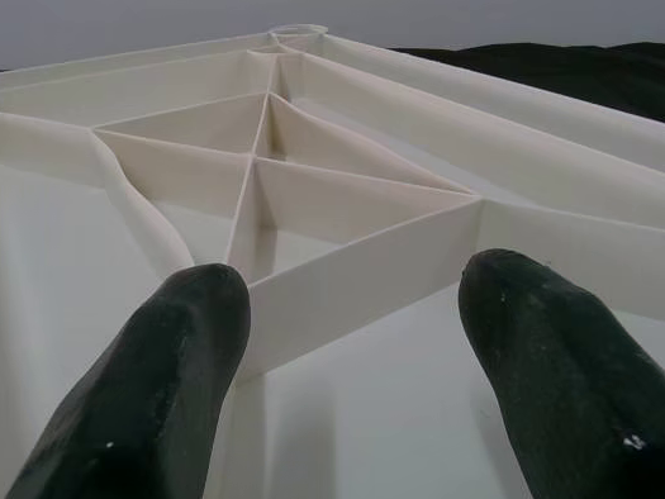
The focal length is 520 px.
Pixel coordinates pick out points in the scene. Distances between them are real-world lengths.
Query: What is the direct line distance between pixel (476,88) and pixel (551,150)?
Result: About 8.7 cm
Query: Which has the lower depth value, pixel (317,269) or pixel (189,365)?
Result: Pixel (189,365)
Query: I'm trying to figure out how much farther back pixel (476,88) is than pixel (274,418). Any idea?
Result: About 16.8 cm
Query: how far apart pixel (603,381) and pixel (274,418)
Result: About 8.6 cm
